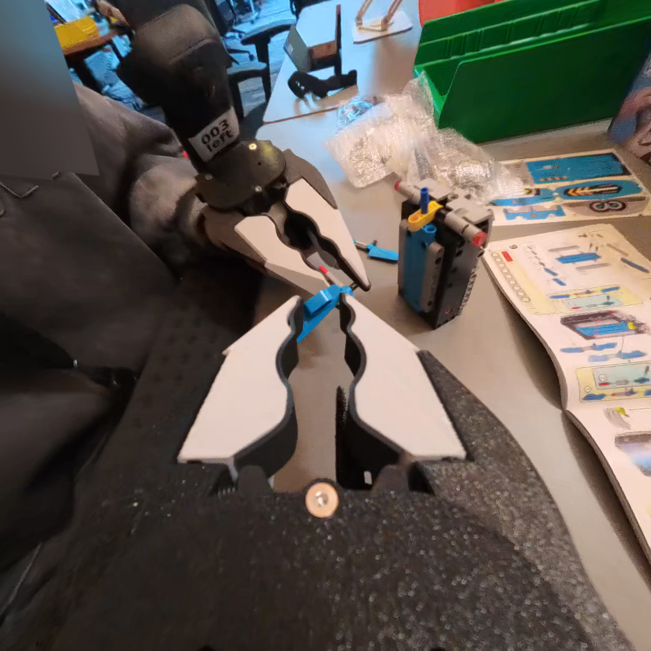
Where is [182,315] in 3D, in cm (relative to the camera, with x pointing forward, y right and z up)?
(29.4, -15.3, 1.1)

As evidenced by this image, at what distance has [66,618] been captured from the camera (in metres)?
0.04

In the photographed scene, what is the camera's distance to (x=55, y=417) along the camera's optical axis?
0.716ft

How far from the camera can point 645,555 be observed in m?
0.15

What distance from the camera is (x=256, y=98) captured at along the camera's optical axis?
216.3cm

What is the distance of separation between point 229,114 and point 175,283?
0.21m

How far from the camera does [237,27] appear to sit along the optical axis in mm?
4031

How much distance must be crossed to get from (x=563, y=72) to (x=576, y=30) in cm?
23.0

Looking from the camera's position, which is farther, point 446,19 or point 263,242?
point 446,19

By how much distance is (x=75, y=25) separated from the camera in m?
2.11

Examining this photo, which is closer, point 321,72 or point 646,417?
point 646,417

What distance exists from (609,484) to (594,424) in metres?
0.04

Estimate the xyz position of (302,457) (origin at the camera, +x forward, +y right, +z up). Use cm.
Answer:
(21.5, -1.8, -10.4)

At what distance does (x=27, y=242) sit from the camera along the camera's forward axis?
0.714 feet

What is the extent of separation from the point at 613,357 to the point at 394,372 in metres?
0.21

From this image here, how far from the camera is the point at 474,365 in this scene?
0.23 meters

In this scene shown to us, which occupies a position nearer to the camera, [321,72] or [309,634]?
[309,634]
